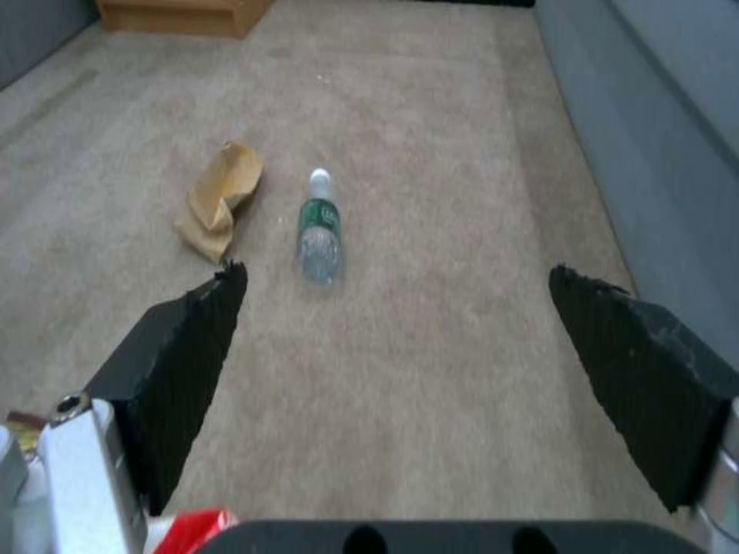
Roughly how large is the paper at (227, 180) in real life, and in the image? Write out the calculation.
Real span: about 15.9 cm
Edges: (195, 248), (245, 144)
Span in pixels = sqrt((245 - 195)^2 + (248 - 144)^2) = 115 px
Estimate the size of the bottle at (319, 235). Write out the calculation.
Real span: about 15.2 cm
Edges: (319, 168), (319, 282)
Span in pixels = 282 - 168 = 114 px
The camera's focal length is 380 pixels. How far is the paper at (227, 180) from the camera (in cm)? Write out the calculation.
Depth = focal length * real span / span in pixels = 380 * 15.9 / 115 = 52.5 cm
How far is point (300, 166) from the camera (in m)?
0.646
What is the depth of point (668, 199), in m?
0.415
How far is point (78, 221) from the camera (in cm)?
56.4
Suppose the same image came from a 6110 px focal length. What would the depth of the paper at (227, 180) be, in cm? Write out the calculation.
Depth = focal length * real span / span in pixels = 6110 * 15.9 / 115 = 844.8 cm
